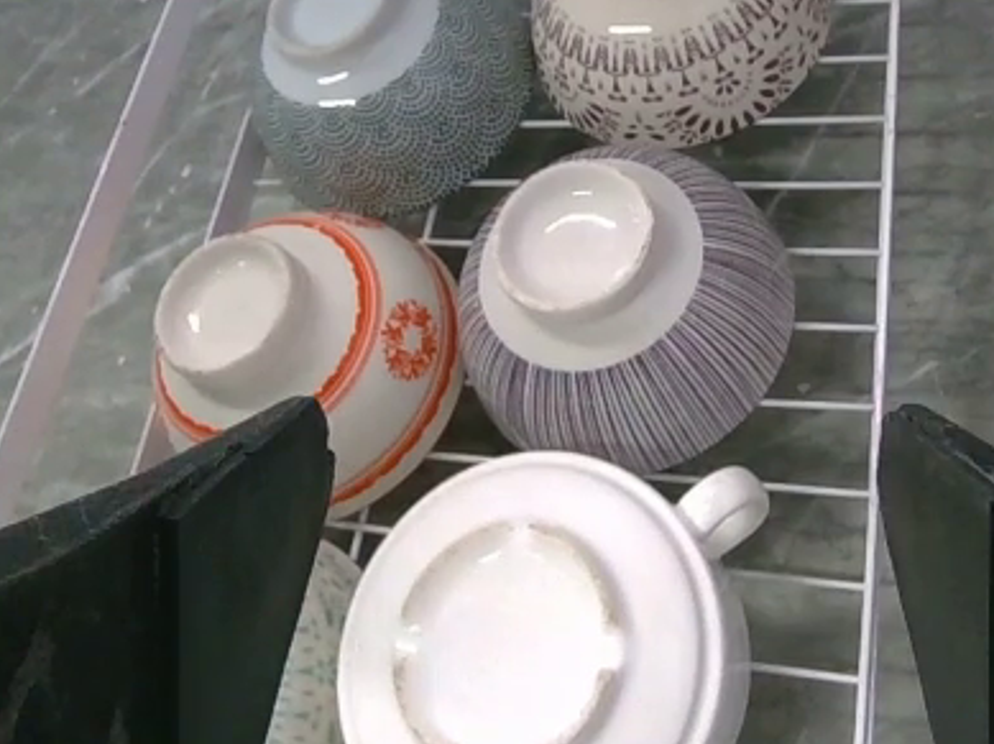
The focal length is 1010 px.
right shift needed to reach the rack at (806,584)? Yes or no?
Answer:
Yes
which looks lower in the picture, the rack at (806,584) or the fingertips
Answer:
The rack at (806,584)
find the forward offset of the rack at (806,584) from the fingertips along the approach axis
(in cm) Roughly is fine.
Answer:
6 cm
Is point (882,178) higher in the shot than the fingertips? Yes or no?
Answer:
Yes
